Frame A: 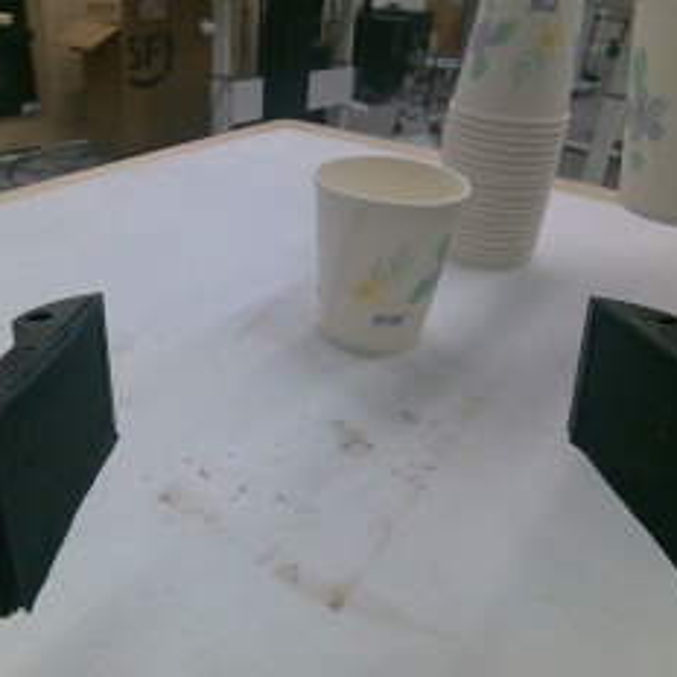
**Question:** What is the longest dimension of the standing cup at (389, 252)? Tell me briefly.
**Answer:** About 3.9 inches, I think.

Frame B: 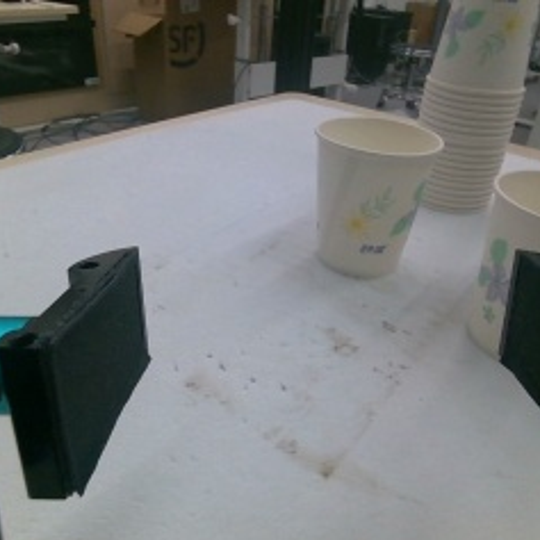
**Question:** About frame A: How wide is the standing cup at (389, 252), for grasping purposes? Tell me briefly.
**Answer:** About 2.2 inches, judging by the image.

